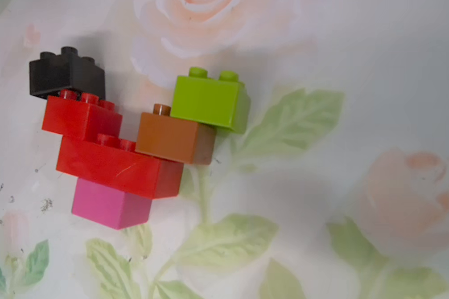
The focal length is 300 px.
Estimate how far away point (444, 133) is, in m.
0.137
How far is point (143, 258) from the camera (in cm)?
18.7
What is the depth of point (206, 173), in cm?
17.5
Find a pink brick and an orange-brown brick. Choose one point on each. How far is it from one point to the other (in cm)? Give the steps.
Pink brick: at (119, 210), depth ≈ 16.2 cm
Orange-brown brick: at (175, 139), depth ≈ 14.8 cm
Gap across the image ≈ 4.7 cm
Depth gap = 16.2 - 14.8 = 1.4 cm
Total distance = sqrt(gap across the image^2 + depth gap^2) = sqrt(4.7^2 + 1.4^2) = 4.9 cm
